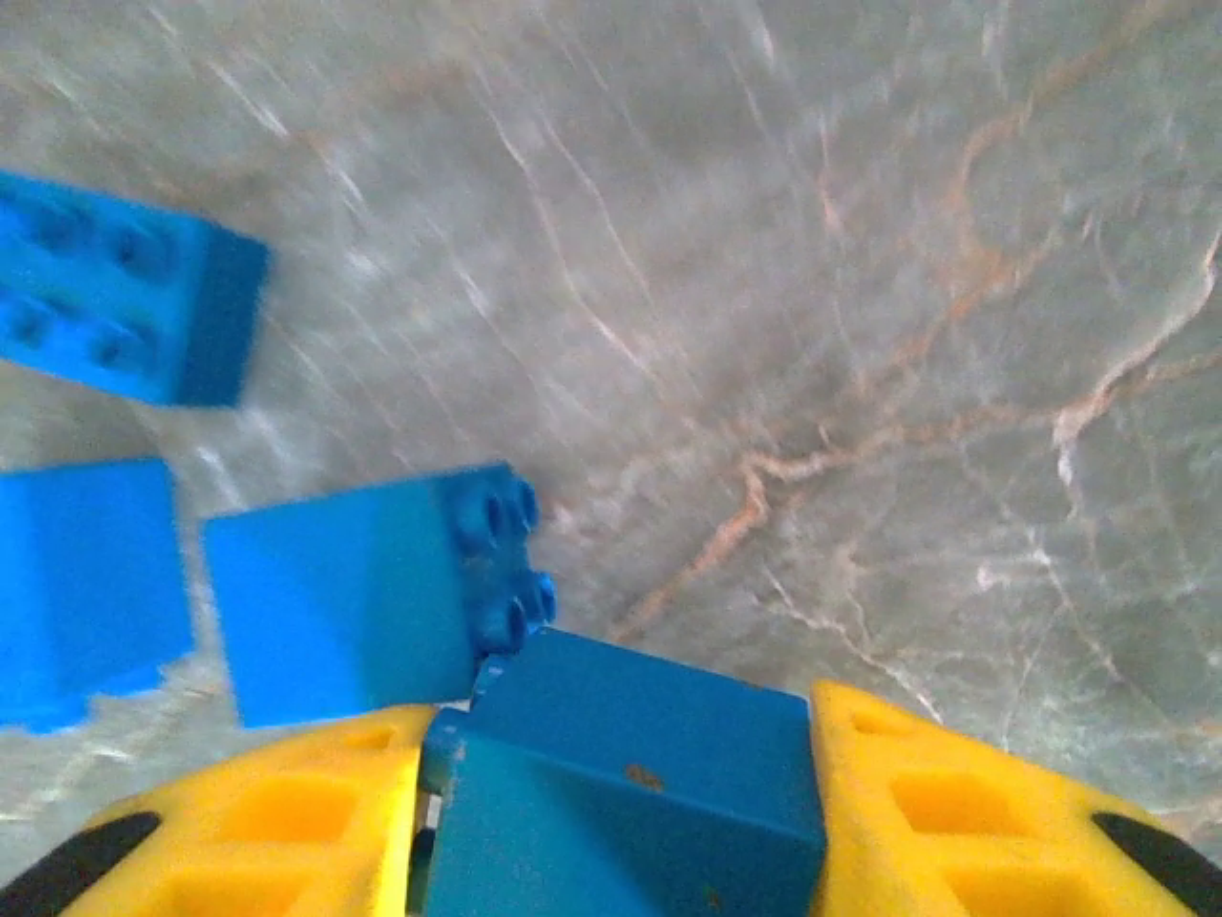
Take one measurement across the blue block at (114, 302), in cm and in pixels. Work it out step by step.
Real span ~ 3.1 cm
Edge pixels: (95, 387), (138, 205)
Span in the image = sqrt((138 - 95)**2 + (387 - 205)**2) = 187 px
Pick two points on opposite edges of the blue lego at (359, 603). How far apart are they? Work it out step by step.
Real span ~ 4.6 cm
Edge pixels: (222, 631), (531, 570)
Span in the image = sqrt((531 - 222)**2 + (631 - 570)**2) = 315 px
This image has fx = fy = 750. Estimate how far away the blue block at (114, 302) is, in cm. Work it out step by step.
Depth = focal length * real span / span in the image = 750 * 3.1 / 187 = 12.4 cm
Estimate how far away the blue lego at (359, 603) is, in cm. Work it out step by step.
Depth = focal length * real span / span in the image = 750 * 4.6 / 315 = 11.0 cm
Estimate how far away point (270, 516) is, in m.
0.11
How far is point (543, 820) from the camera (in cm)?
7.2
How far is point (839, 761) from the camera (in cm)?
7.3
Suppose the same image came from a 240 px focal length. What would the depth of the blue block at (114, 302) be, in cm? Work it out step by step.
Depth = focal length * real span / span in the image = 240 * 3.1 / 187 = 4.0 cm
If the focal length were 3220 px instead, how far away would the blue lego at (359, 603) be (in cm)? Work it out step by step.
Depth = focal length * real span / span in the image = 3220 * 4.6 / 315 = 47.0 cm
